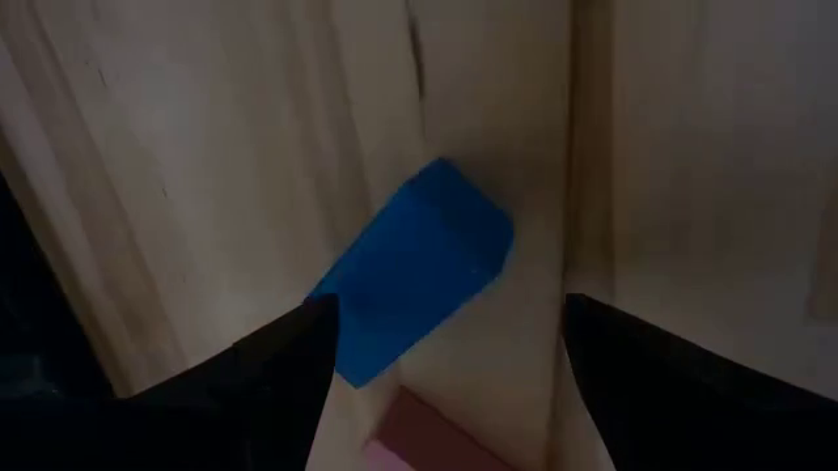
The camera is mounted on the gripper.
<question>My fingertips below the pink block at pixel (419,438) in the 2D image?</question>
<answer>no</answer>
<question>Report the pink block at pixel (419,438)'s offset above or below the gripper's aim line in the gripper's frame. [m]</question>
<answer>0.058 m down</answer>
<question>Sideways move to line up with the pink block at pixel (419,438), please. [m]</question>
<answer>0.011 m to the left</answer>
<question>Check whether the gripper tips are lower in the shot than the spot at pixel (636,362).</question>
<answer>no</answer>
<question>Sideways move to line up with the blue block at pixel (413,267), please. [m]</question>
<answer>0.012 m to the left</answer>
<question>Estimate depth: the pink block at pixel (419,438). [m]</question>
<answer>0.145 m</answer>
